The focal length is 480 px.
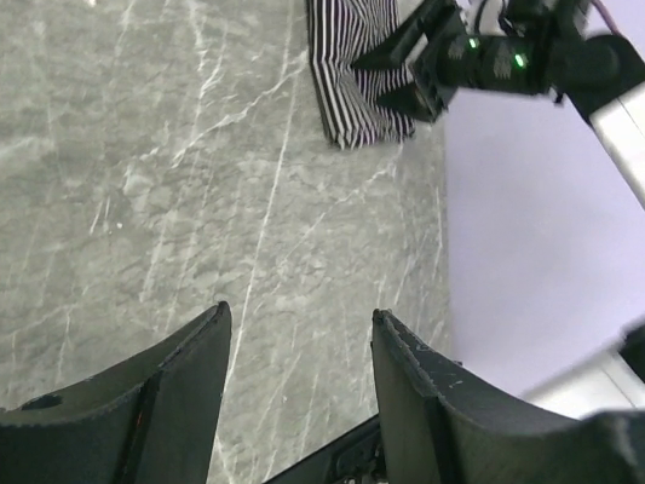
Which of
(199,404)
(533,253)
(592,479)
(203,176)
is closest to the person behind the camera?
(592,479)

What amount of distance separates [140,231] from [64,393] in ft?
0.979

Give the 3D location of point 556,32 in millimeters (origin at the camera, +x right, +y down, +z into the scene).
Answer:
(208, -187, 428)

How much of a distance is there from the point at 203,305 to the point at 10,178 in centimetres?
17.4

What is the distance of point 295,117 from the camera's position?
0.506 metres

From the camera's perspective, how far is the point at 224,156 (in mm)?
428

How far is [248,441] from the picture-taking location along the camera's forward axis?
17.34 inches

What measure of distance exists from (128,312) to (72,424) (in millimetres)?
318

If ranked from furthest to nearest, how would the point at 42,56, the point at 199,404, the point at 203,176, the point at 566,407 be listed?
the point at 566,407 > the point at 203,176 > the point at 42,56 > the point at 199,404

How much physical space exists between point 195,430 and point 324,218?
1.446 ft

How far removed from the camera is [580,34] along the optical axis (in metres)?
0.432

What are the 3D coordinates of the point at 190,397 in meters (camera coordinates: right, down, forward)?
(-0.030, 0.035, 0.105)

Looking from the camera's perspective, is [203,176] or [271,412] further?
[271,412]

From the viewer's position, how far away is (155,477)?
0.273 ft

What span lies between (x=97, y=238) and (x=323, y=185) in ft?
0.886

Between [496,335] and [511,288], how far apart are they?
0.086 meters

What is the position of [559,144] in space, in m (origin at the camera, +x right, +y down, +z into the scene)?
(0.361, -0.148, 0.726)

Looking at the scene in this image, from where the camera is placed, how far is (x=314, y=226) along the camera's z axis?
1.726 ft

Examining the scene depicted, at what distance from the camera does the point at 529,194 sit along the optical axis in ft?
2.471

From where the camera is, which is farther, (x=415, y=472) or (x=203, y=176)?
(x=203, y=176)

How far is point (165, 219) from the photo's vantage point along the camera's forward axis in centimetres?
37.8

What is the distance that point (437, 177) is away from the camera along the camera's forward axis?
785 millimetres

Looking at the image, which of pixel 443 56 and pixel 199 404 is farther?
pixel 443 56
